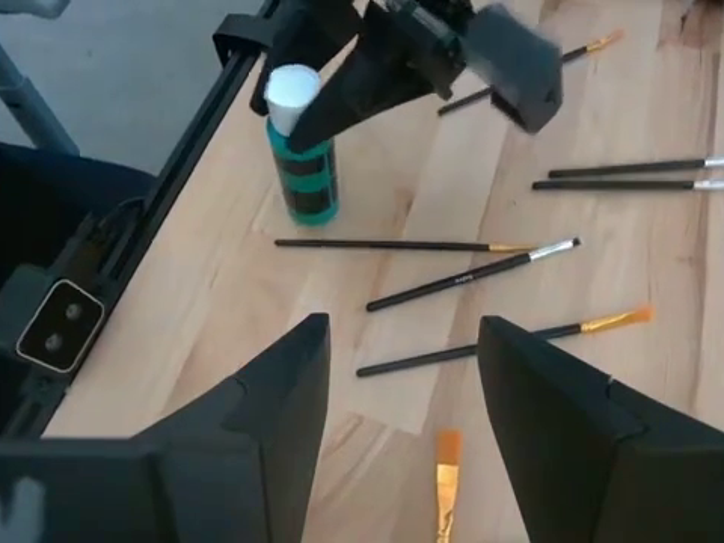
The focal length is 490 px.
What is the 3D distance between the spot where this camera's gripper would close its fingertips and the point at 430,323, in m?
0.181

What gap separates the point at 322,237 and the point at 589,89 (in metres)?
0.227

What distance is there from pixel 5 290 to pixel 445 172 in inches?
10.33

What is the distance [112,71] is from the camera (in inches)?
56.27

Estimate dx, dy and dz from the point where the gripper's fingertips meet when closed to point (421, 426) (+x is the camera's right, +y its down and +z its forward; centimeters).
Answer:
(2.1, 6.5, 15.5)

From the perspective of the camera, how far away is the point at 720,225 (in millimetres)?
309

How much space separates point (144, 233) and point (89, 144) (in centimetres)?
120.4

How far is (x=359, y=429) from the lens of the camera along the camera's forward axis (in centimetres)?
26.5

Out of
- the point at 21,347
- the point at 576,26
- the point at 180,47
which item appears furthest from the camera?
the point at 180,47

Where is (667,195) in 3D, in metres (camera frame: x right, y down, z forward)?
(0.201, -0.050, 0.319)

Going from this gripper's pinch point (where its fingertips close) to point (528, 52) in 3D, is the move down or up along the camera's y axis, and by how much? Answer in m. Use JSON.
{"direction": "up", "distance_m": 0.098}

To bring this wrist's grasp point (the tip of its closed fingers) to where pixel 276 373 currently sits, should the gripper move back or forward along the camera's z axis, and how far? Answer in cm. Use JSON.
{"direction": "back", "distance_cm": 3.4}

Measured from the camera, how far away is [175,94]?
1.380 meters

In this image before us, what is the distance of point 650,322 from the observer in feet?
0.932

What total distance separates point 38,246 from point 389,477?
0.552m

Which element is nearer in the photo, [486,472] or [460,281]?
[486,472]

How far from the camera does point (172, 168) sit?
338 mm

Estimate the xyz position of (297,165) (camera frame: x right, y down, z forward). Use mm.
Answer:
(-35, -57, 265)

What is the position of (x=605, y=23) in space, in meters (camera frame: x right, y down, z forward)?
(0.193, -0.197, 0.384)

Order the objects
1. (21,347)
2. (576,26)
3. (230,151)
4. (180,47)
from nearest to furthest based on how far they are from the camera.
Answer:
(21,347), (230,151), (576,26), (180,47)

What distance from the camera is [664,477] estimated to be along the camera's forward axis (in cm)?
5.1

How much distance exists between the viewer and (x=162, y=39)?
147.6 cm

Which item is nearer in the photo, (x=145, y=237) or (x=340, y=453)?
(x=340, y=453)

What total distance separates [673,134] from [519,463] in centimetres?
34.2

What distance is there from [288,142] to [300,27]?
5.4 centimetres

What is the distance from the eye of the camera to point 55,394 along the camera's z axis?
10.82 inches

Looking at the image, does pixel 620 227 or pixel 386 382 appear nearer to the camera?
pixel 386 382
